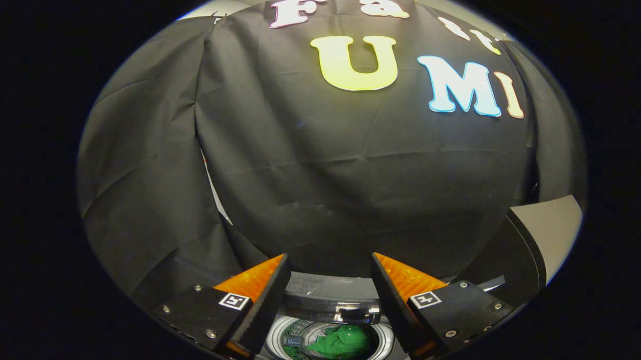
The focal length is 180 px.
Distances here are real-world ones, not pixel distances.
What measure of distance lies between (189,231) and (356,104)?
80.6cm

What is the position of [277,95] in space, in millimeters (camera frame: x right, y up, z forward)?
(-157, 341, 541)

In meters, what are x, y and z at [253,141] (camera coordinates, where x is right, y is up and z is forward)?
(-0.243, 0.160, 0.593)

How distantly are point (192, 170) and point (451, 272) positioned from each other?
4.781 ft

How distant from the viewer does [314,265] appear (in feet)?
2.576

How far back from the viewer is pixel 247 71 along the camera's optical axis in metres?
0.486

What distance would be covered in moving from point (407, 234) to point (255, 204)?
2.217 ft

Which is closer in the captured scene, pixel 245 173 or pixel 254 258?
pixel 245 173

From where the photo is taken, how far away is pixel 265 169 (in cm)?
63.6

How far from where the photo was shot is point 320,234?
2.373 feet

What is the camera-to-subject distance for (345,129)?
23.18 inches

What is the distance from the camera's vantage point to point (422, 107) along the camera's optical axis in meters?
0.515

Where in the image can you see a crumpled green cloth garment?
[342,341]

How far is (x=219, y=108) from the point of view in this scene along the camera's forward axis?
0.515 metres

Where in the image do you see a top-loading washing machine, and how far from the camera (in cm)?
(329, 292), 28.3 cm

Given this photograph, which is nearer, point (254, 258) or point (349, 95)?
point (349, 95)

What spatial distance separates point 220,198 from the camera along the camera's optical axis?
2.097ft

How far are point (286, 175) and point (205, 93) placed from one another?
512 mm
